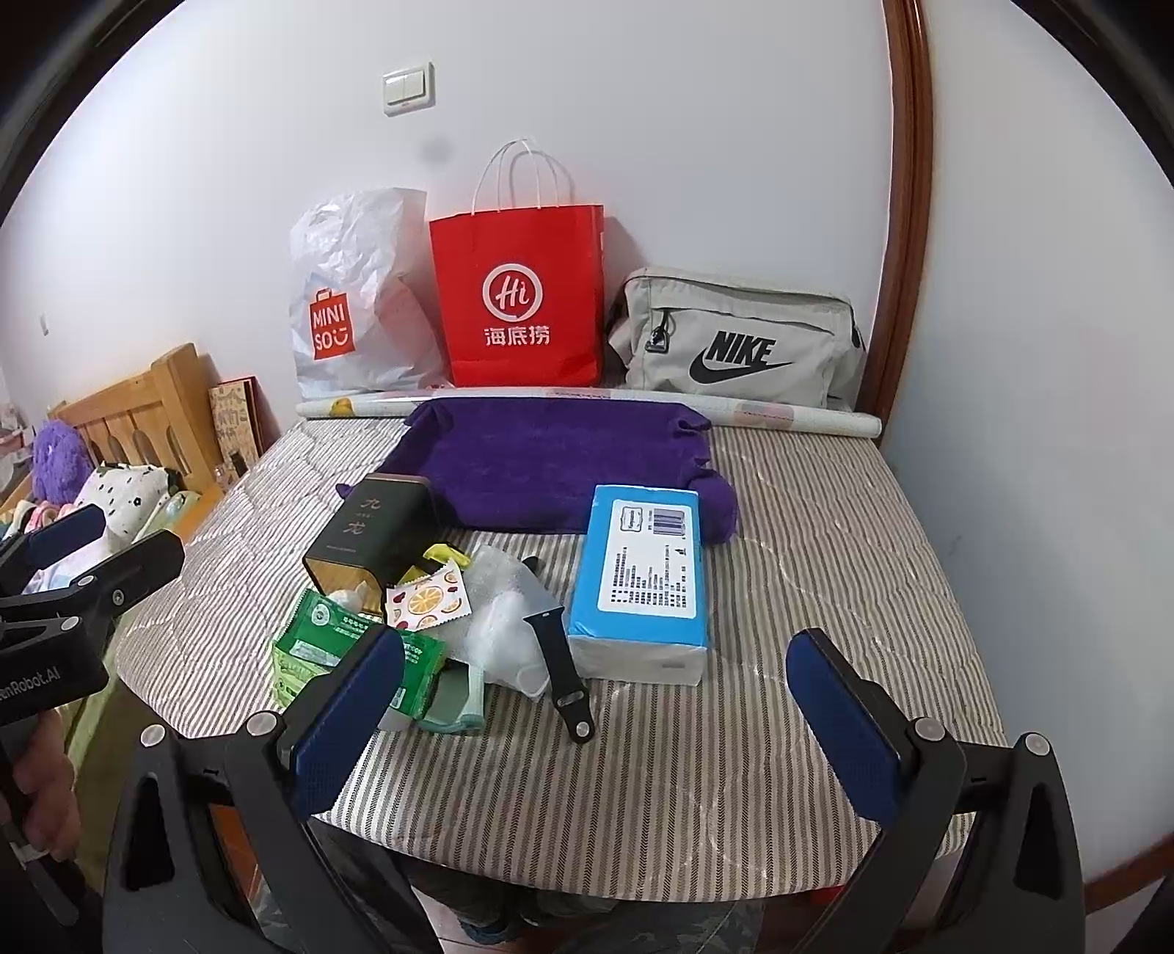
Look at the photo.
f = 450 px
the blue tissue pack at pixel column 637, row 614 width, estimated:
8.7 cm.
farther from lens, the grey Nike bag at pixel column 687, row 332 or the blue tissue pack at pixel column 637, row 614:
The grey Nike bag.
